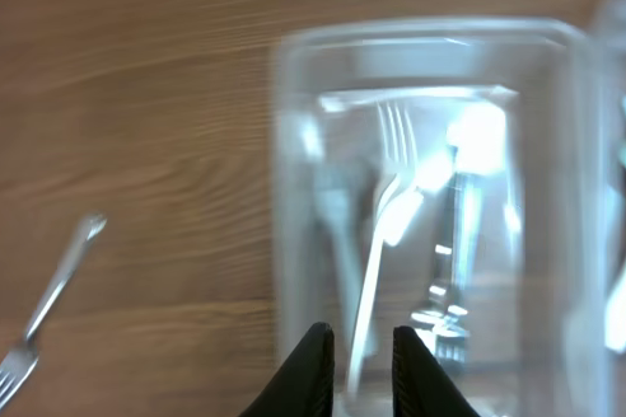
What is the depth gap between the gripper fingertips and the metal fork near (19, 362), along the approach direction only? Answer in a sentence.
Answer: I'd say 18.3 cm.
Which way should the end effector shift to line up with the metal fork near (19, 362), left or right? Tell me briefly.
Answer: Left for the metal fork near (19, 362).
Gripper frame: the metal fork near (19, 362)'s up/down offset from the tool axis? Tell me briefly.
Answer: Estimate: 21.5 cm down.
